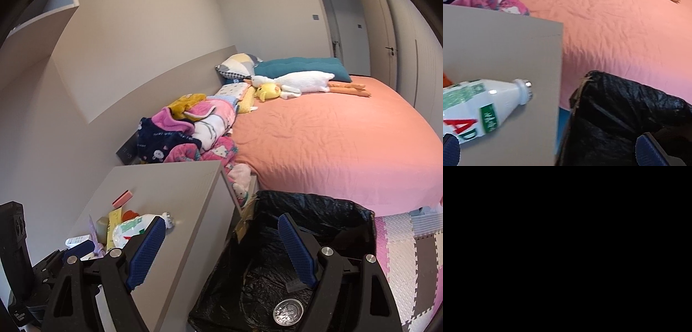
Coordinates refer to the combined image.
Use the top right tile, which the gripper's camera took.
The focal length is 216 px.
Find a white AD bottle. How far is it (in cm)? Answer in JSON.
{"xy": [468, 113], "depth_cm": 21.0}
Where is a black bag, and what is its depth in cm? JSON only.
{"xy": [663, 110], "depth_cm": 46.0}
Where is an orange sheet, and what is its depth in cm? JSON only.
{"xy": [635, 40], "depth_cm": 92.9}
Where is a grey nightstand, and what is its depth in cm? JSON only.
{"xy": [492, 47], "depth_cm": 32.5}
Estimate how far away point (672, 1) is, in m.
1.356
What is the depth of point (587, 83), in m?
0.457
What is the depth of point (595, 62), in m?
0.835
